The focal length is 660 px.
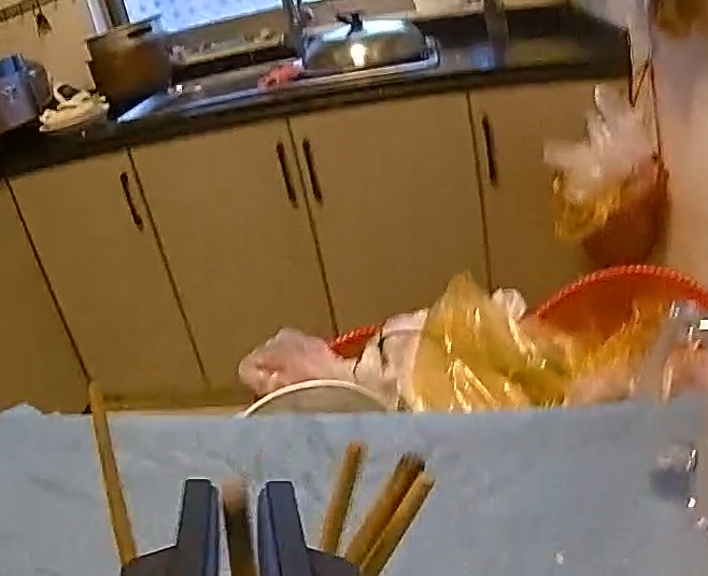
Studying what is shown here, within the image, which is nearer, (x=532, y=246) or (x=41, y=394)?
(x=532, y=246)

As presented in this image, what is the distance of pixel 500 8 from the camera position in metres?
1.618

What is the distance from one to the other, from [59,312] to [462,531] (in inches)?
59.07

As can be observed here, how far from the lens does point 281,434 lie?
0.498m

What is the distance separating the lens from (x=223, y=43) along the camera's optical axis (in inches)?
72.89

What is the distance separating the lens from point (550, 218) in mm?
1348

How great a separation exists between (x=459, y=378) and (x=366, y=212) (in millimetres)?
749

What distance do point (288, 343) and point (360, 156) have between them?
573 millimetres

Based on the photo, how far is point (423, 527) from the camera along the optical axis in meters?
0.400

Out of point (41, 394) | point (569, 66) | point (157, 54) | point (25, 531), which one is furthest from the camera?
point (157, 54)

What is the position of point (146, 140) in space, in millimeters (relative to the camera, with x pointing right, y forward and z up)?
(-441, 1365, 326)

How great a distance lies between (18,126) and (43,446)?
3.967 ft

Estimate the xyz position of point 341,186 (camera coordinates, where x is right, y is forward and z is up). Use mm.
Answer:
(-23, 1375, 211)

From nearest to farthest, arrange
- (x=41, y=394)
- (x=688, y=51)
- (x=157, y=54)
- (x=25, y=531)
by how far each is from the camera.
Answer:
(x=25, y=531) < (x=688, y=51) < (x=41, y=394) < (x=157, y=54)

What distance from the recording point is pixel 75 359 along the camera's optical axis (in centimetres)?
169.4

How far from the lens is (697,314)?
33.2 cm

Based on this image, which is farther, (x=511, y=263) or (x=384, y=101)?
(x=511, y=263)

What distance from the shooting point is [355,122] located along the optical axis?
130.4 centimetres

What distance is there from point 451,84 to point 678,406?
0.924m

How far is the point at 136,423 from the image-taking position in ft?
1.748

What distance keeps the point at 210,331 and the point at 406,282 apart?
505 millimetres

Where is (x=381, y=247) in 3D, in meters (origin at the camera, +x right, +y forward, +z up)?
(0.060, 1.434, 0.088)

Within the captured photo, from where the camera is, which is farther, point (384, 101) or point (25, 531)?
point (384, 101)
